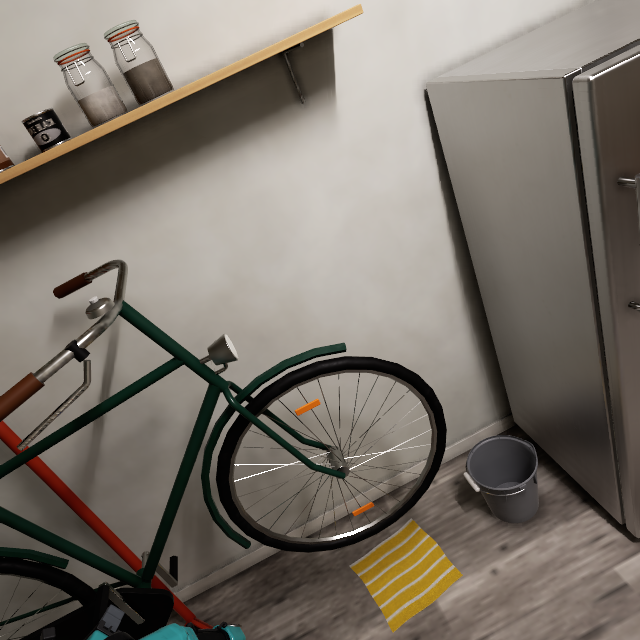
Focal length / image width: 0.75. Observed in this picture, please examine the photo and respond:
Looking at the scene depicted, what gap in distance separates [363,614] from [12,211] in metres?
1.688

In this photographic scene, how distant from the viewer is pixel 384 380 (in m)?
1.835

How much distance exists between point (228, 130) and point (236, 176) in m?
0.124

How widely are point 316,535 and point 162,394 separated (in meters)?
0.934

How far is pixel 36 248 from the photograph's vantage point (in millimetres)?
1335

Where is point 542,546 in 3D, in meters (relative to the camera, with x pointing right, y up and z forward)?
(0.759, -0.773, 1.654)

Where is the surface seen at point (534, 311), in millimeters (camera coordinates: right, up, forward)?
(637, 25, 1440)

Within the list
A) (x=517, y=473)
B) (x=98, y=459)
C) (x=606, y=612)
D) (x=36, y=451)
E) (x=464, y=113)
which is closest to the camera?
(x=36, y=451)

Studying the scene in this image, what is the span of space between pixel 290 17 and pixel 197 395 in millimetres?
1168

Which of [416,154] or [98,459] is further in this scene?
[98,459]

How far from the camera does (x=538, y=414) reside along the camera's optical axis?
5.863ft

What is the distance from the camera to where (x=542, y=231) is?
1.204m

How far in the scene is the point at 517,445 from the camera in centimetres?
177.6

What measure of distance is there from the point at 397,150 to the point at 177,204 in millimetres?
680

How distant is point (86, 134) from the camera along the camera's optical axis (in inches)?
40.93

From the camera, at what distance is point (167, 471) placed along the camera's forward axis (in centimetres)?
174.7

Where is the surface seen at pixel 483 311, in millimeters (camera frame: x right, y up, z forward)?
(615, 32, 1824)

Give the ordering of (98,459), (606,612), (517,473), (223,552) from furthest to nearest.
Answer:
(223,552)
(517,473)
(98,459)
(606,612)

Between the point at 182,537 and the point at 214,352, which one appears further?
the point at 182,537

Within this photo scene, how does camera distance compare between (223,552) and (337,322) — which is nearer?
(337,322)

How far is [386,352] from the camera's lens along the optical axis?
5.855 ft

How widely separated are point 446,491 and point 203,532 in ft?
3.232

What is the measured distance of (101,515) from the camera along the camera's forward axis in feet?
5.742
